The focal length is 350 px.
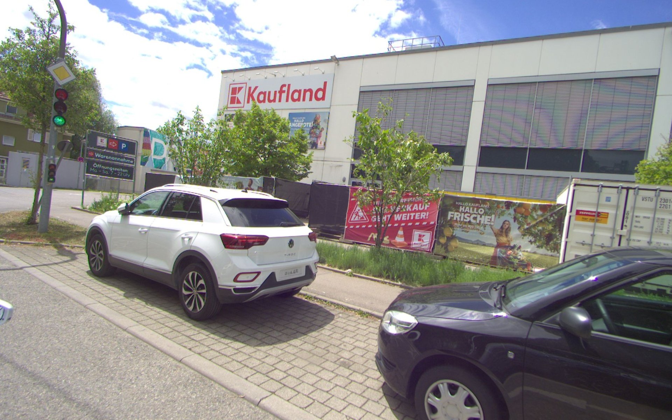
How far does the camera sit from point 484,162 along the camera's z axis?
1936 centimetres

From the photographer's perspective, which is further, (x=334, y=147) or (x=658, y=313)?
(x=334, y=147)

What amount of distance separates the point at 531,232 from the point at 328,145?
53.8ft

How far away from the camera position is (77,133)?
952 cm

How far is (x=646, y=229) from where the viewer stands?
29.1 ft

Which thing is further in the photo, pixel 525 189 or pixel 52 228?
pixel 525 189

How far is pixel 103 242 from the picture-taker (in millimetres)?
5408

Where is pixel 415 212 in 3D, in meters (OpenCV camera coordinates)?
(2.71, -0.23, 12.02)

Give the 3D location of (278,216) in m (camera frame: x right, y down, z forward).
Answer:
(-0.89, -0.05, 5.23)

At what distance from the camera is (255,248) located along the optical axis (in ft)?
13.1

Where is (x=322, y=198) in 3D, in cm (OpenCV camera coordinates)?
(-63, -81, 1422)

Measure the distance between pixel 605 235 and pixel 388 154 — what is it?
6.75m

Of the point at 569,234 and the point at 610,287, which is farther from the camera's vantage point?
the point at 569,234

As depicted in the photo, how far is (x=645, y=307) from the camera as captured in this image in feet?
9.32

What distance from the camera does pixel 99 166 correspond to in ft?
51.8

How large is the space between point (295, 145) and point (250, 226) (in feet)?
49.3

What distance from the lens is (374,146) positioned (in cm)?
742

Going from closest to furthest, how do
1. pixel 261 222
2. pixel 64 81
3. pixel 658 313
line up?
pixel 658 313 < pixel 261 222 < pixel 64 81

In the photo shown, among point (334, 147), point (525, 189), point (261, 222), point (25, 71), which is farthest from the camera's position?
point (334, 147)

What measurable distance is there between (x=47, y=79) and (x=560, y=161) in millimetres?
20732

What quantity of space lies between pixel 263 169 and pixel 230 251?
16524mm

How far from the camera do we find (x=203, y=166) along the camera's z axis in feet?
40.6

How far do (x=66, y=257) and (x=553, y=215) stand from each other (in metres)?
11.8
